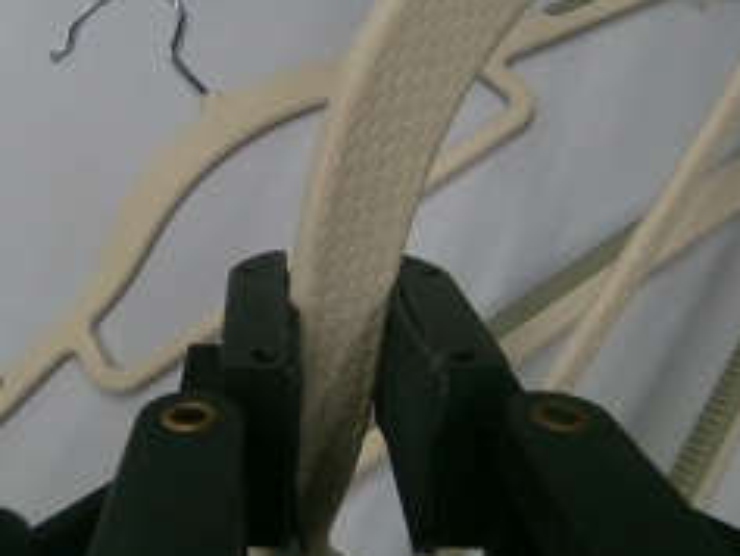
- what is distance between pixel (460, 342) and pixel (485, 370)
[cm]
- 0.5 centimetres
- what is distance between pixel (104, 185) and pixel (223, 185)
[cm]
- 4.1 centimetres
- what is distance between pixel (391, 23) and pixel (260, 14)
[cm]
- 17.8 centimetres
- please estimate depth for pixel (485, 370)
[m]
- 0.077 metres
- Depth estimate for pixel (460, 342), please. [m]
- 0.082 metres
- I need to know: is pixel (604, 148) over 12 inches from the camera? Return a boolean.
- false
